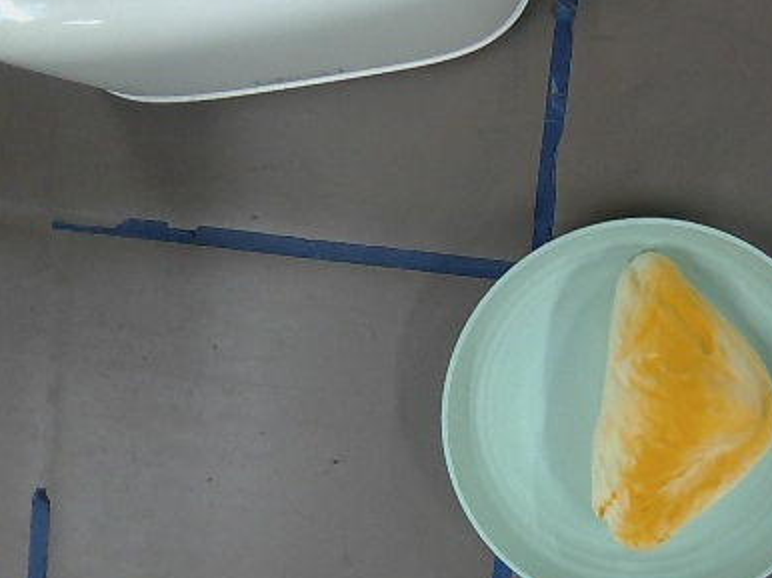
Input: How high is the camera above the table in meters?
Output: 0.466 m
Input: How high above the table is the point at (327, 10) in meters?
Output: 0.151 m
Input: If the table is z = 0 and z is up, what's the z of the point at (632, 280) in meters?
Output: 0.025 m
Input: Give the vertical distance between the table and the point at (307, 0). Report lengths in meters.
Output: 0.157 m
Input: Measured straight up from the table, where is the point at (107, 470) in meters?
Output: 0.000 m
